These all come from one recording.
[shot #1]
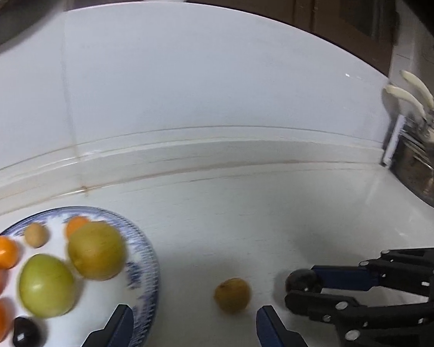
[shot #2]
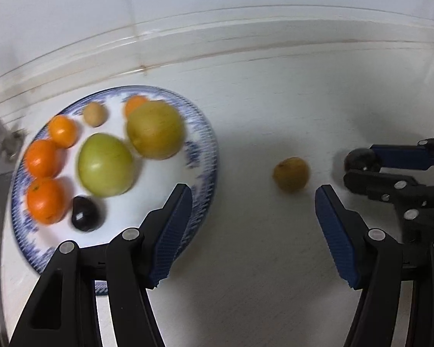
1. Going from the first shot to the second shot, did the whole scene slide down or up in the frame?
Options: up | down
up
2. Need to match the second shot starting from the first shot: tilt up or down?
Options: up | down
down
